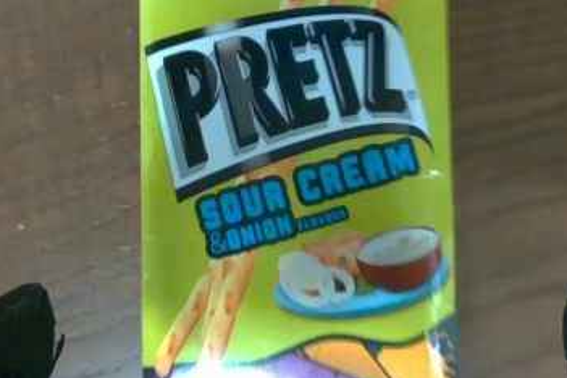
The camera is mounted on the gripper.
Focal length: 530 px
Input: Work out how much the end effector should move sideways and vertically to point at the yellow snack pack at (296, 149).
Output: left by 0.1 cm and up by 1.6 cm
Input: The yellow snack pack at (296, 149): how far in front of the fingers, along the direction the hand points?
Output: 3.8 cm
